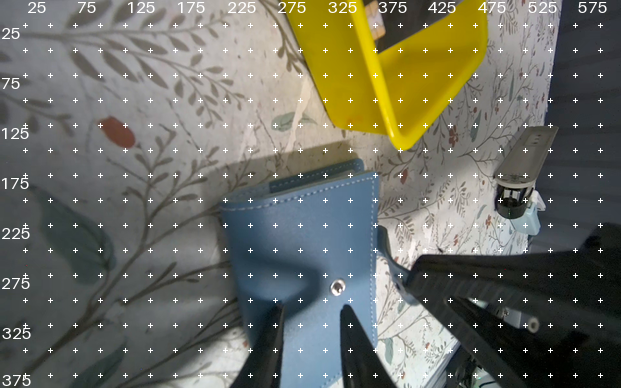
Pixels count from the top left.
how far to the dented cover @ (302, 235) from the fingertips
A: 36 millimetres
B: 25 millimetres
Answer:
A
